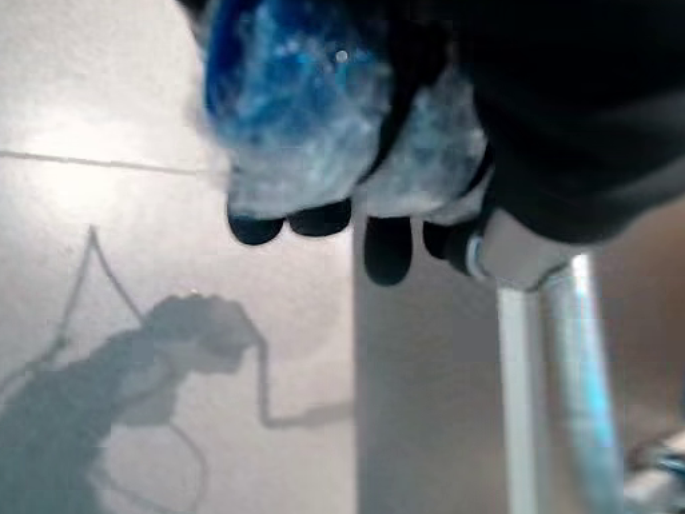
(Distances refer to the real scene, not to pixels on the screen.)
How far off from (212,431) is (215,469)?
0.133ft

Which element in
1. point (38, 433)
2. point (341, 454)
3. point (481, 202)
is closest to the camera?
point (481, 202)

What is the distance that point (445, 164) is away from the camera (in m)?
0.100

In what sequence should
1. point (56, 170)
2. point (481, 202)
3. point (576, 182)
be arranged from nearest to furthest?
point (576, 182), point (481, 202), point (56, 170)

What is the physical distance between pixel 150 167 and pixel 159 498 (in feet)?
1.148

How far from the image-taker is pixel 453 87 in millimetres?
92

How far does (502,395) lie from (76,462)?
0.581 m

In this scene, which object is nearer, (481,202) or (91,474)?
(481,202)

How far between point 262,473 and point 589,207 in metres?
0.507

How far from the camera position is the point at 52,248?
1.422 ft

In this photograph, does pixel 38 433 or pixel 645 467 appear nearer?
pixel 645 467

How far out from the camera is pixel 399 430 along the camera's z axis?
1.902 ft

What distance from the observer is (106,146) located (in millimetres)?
469

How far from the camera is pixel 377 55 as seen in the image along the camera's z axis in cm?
8.2

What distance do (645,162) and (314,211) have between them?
11.5 centimetres

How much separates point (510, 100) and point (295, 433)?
1.680ft

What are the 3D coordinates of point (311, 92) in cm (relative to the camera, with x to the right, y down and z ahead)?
(-0.5, -3.0, 7.9)

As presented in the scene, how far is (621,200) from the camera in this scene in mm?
71

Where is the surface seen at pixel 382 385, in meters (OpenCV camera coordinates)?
(0.056, 0.178, 0.576)

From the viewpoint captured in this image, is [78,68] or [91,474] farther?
[78,68]

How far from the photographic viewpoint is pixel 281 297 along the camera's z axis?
530mm

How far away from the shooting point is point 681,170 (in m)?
0.066

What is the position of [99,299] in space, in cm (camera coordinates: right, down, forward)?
(-24.2, 4.3, 44.3)
